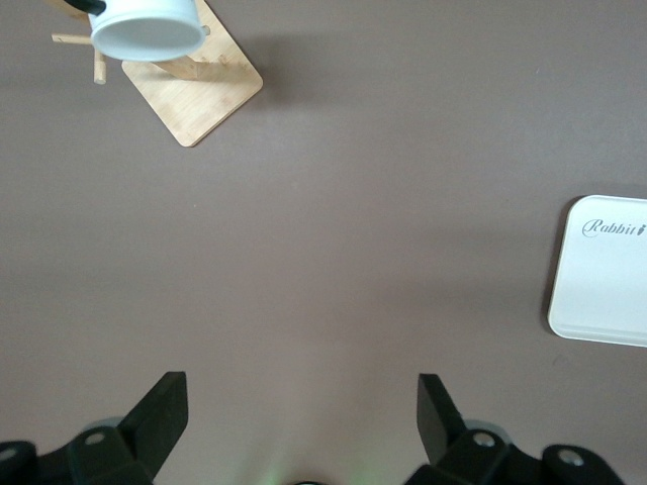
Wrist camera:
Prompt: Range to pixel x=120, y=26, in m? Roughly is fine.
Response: 0.31 metres

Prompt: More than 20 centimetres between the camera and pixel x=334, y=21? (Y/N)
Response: Y

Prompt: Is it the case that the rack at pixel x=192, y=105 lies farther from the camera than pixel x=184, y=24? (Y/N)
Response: Y

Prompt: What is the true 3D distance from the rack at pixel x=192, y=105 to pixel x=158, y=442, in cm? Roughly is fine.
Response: 56 centimetres

